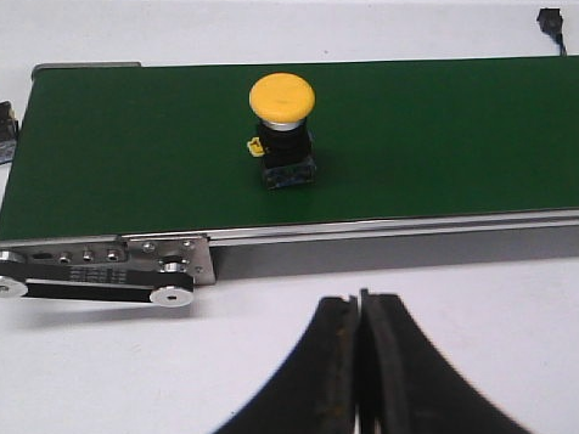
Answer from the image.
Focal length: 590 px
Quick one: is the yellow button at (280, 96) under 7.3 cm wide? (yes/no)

Yes.

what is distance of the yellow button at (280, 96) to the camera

I'd estimate 348 mm.

